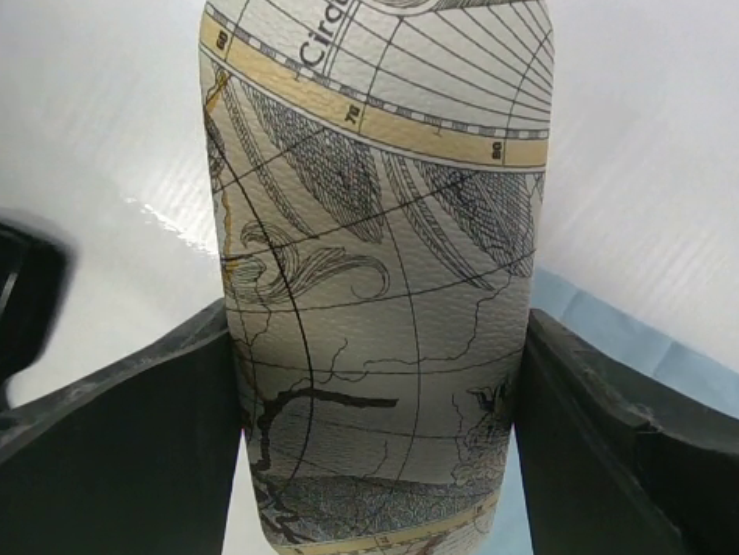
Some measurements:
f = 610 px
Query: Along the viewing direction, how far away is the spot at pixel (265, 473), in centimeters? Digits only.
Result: 13.0
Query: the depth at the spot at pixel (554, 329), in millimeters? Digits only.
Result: 119
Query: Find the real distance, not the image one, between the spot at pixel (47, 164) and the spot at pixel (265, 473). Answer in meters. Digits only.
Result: 0.182
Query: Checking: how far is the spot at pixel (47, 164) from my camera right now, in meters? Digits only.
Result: 0.247
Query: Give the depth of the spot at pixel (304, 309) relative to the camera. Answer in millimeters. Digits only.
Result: 113
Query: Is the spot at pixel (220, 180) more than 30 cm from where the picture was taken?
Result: No
